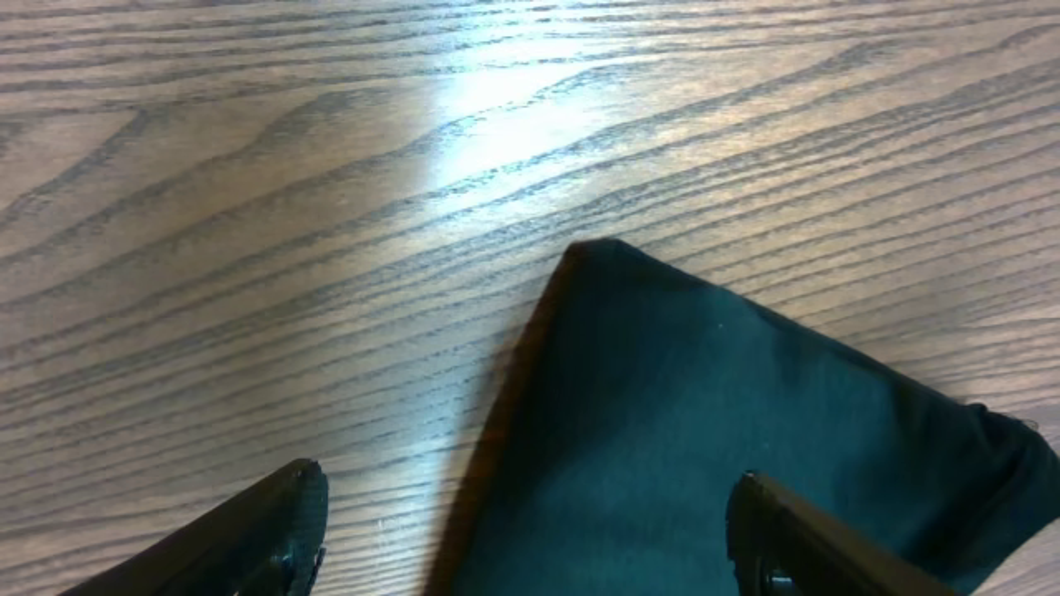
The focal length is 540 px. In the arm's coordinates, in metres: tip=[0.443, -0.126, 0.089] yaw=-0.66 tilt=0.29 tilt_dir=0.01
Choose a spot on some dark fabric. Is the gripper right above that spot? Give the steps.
Dark fabric: at (689, 391)
Going straight down, the gripper lands at: (466, 323)
Offset right in the picture ≈ 0.079 m
Offset up in the picture ≈ -0.026 m
Picture right, in the arm's axes = (cos(yaw), sin(yaw)) = (cos(-0.66), sin(-0.66)) = (0.790, -0.613)
Picture up, in the arm's axes = (-sin(yaw), cos(yaw)) = (0.613, 0.790)
Move = offset right · picture right + offset up · picture up = 0.079 · (0.790, -0.613) + (-0.026) · (0.613, 0.790) = (0.046, -0.069) m
New position = tip + move = (0.443, -0.126) + (0.046, -0.069) = (0.489, -0.195) m
Length of the move = √(0.046² + (-0.069)²) = 0.083 m
Lined up (within 0.02 m)? 0.083 ≥ 0.02, so no
